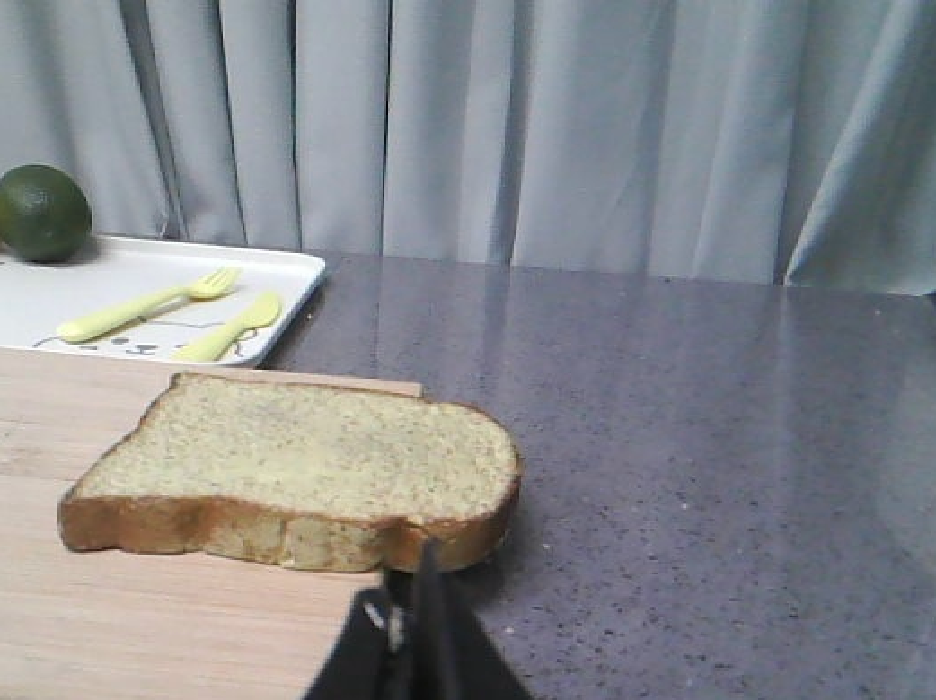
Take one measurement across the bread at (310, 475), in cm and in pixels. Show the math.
Actual span ≈ 14.0 cm
Edges: (99, 458), (517, 492)
Span in pixels = √((517 - 99)² + (492 - 458)²) = 419 px
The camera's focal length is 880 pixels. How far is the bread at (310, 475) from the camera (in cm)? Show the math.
Depth = focal length · actual span / span in pixels = 880 · 14.0 / 419 = 29.4 cm
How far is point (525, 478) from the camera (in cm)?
38.2
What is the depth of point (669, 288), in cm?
71.7
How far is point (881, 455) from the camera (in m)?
0.428
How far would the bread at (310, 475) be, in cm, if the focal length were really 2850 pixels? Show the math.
Depth = focal length · actual span / span in pixels = 2850 · 14.0 / 419 = 95.2 cm
